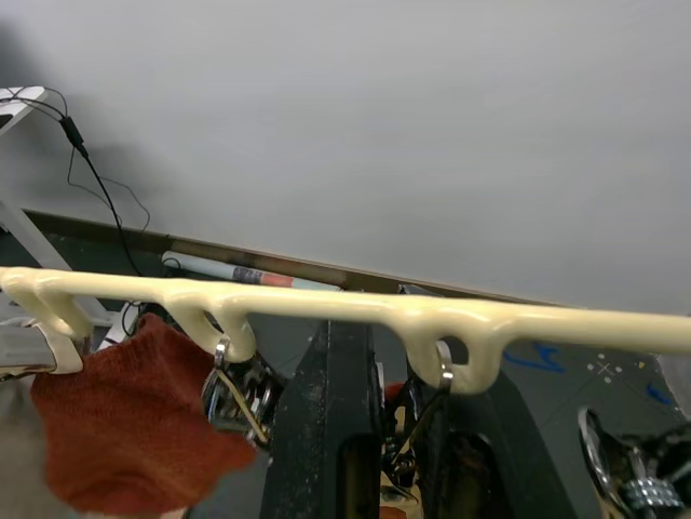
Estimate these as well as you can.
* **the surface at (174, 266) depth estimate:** 1215 millimetres.
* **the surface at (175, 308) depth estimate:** 71 millimetres.
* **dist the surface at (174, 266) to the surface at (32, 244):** 357 millimetres.
